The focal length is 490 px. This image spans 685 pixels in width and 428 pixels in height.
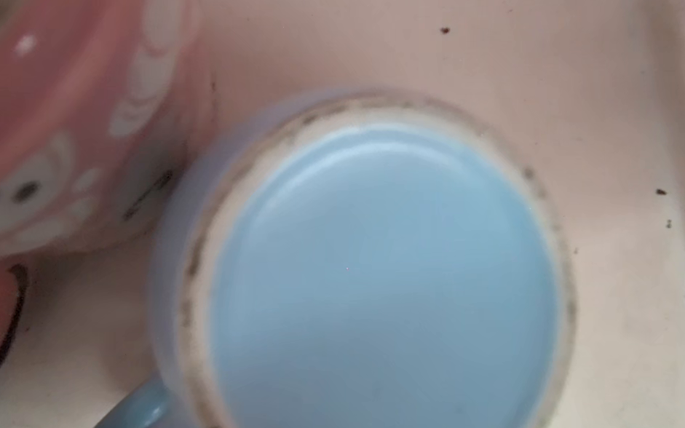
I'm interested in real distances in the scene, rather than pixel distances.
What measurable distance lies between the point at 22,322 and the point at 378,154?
5.47 inches

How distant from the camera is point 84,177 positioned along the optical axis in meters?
0.067

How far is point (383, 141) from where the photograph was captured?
6.7 cm

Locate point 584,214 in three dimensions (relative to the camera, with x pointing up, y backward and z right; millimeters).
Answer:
(-1, -190, 92)

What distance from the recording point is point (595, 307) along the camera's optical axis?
190 millimetres

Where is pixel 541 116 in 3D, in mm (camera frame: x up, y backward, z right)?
(34, -188, 74)

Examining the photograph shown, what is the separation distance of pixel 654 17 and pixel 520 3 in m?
0.055

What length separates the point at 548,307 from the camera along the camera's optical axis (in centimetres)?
7.2

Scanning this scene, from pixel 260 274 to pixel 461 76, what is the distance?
0.461ft

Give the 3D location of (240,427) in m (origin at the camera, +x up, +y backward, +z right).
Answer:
(-0.026, -0.062, -0.013)

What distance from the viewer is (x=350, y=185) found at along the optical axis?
6.6 cm

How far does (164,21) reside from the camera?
0.219 ft

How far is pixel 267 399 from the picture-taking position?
2.47 inches

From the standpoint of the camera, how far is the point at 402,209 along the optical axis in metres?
0.067

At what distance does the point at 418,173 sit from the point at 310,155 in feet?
0.050

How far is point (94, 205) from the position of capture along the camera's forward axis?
0.262 feet

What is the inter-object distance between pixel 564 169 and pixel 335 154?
0.492 ft

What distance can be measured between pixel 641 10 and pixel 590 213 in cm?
7.7
